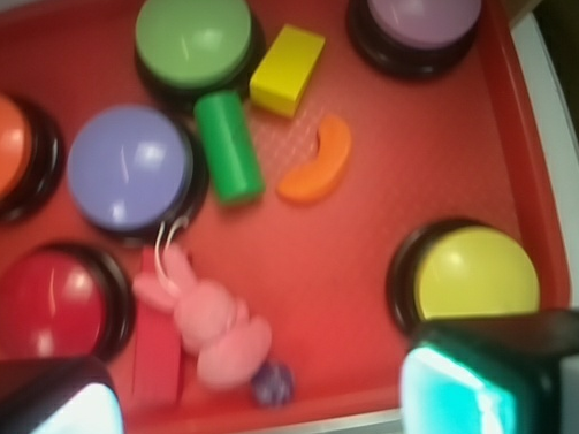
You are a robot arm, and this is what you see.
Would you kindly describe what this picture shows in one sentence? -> A gripper is held over a tray holding several round colored buttons, a few small toy blocks and a soft bunny-like toy.
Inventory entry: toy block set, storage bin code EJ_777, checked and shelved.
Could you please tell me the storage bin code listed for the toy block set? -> The storage bin code is EJ_777.
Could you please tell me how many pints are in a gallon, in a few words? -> Eight pints.
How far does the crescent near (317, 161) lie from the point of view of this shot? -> The estimated depth of the crescent near (317, 161) from the camera is 0.240 m.
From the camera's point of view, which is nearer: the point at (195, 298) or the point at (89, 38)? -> In the comparison between the point at (195, 298) and the point at (89, 38), the closer to the camera is the point at (195, 298).
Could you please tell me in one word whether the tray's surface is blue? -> Red.
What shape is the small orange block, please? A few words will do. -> A curved crescent.
